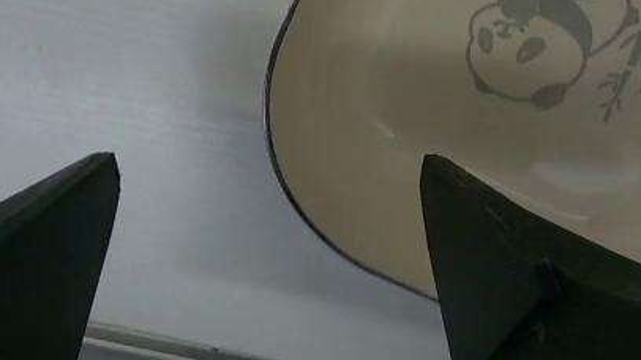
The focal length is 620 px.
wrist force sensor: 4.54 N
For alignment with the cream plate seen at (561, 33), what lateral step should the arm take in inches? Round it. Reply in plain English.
3 inches right to line up with the cream plate seen at (561, 33).
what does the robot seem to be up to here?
it seems to be moving its open gripper toward the rim of a dish, maybe to grab it.
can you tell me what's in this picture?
two dark gripper fingers are over a pale surface, with one of them overlapping a cream dish that has a dark rim and a grey panda drawing on it.
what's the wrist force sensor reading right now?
4.54 N
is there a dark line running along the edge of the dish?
yes, there is
